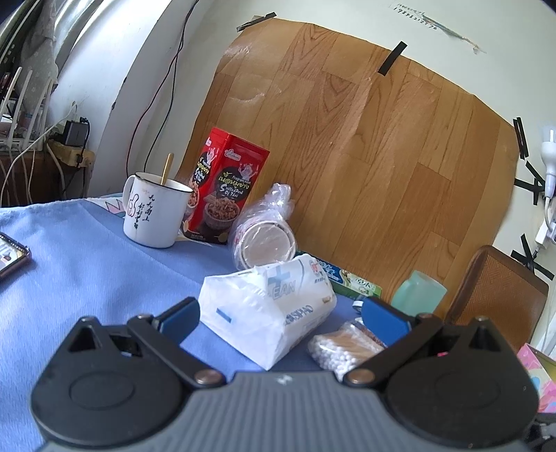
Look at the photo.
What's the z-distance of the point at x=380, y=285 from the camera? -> 0.524 meters.
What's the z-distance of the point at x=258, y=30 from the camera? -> 0.475 meters.
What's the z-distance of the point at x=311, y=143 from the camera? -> 0.512 meters.
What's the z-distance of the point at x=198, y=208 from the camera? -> 0.406 meters.
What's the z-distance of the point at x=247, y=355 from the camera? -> 0.193 meters.
